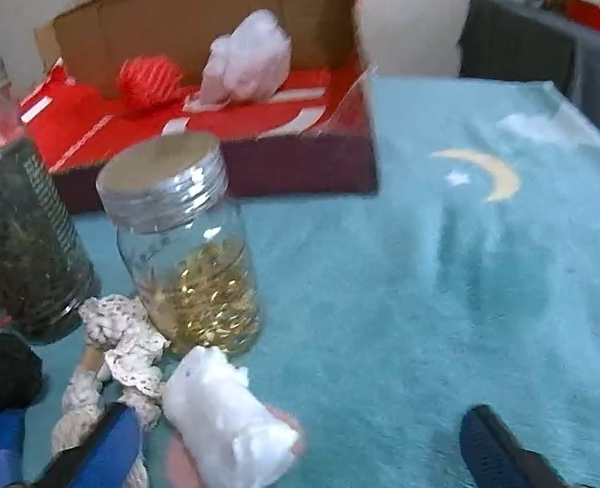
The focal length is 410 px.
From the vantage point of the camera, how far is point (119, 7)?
38.3cm

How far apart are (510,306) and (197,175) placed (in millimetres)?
132

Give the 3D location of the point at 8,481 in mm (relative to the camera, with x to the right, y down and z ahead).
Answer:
(-109, 84, 104)

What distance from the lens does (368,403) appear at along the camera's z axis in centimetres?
13.0

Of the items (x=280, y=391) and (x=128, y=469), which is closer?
(x=128, y=469)

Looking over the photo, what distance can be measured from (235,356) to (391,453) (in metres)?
0.07

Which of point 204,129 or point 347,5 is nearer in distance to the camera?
point 204,129

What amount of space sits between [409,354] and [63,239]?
15.5 cm

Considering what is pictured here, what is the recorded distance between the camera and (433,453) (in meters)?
0.11

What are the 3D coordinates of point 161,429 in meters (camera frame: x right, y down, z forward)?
(-0.050, 0.065, 0.130)

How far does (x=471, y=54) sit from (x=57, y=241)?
126.2 centimetres

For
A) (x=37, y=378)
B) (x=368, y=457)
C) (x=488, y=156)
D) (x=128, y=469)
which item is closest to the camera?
(x=128, y=469)

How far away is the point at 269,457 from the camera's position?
102 mm

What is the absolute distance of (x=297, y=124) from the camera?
1.023 feet

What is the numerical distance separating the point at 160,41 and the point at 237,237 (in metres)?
0.38

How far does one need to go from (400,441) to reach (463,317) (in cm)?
6.0

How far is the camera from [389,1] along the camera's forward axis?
1.09 metres

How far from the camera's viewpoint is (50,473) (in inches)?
2.50

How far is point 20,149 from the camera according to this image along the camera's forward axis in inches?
5.37

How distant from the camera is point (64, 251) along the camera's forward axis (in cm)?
16.5

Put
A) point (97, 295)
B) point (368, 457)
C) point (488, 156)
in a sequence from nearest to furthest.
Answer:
point (368, 457) → point (97, 295) → point (488, 156)

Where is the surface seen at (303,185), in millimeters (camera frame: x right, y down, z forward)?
(2, -33, 227)

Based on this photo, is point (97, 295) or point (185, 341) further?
point (97, 295)
